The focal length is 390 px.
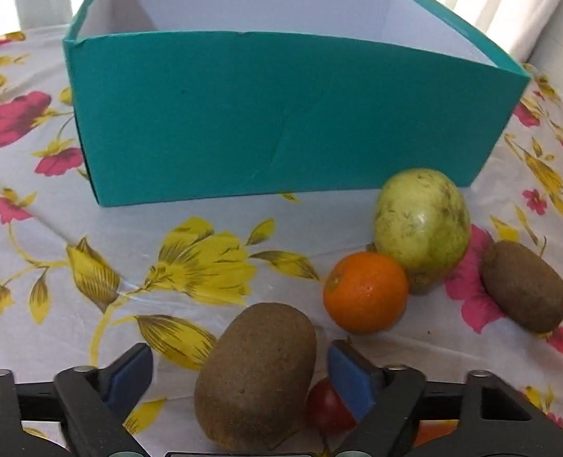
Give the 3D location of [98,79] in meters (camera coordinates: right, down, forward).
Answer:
(-0.080, -0.069, 0.151)

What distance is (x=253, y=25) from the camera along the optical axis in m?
0.344

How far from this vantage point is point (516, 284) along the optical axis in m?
0.201

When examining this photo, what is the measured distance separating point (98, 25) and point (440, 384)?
0.914 feet

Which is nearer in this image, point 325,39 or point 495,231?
point 325,39

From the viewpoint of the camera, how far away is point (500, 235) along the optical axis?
0.856 feet

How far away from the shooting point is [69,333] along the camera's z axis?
0.532 feet

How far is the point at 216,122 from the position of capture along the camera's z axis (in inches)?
7.44

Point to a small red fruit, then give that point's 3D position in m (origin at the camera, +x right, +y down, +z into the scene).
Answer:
(326, 406), at (0.020, 0.073, 0.148)

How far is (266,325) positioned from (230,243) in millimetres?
72

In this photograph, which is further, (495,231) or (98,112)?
(495,231)

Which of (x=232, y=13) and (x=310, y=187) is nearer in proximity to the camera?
(x=310, y=187)

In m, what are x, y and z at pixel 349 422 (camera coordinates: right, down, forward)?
(0.030, 0.080, 0.145)

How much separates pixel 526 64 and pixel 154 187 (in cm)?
70.4

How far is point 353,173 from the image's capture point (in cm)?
24.6

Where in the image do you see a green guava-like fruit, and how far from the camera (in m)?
(422, 227), 0.182 m

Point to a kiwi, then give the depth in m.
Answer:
[256,380], 0.134 m

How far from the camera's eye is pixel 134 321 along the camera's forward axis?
17.4 cm

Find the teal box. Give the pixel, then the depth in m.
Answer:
[280,116], 0.196 m

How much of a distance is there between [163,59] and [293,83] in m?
0.063

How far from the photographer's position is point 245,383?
133mm

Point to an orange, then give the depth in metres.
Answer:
(365,292), 0.171 metres
